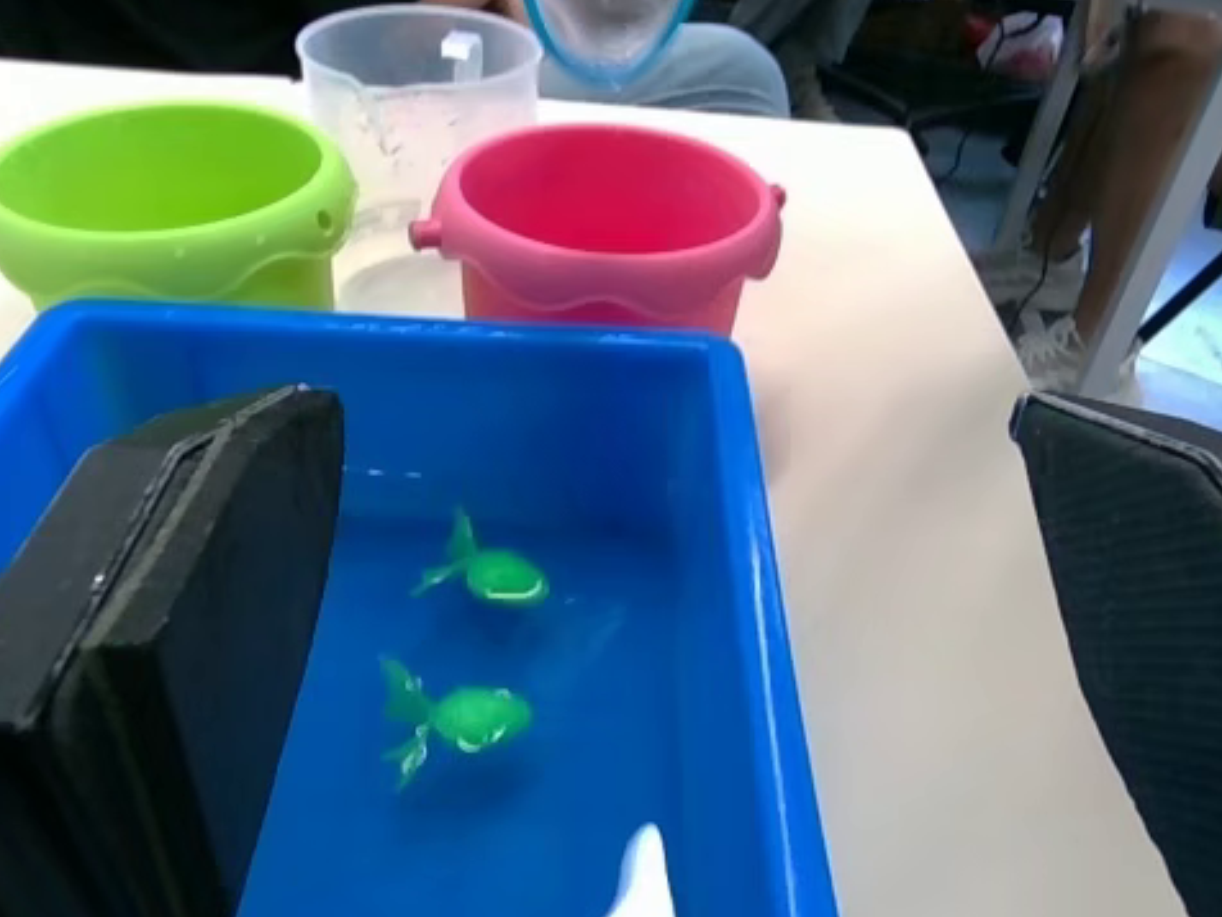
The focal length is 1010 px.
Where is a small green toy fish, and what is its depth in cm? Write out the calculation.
Pixel: (476, 720)
Endpoints: (403, 722), (529, 719)
Size in the image = √((529 − 403)² + (722 − 719)²) = 126 px
Actual size ≈ 3.1 cm
Depth = focal length × actual size / size in the image = 1010 × 3.1 / 126 = 24.8 cm
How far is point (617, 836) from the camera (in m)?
0.230
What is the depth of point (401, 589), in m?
0.286
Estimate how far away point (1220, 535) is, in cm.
6.9
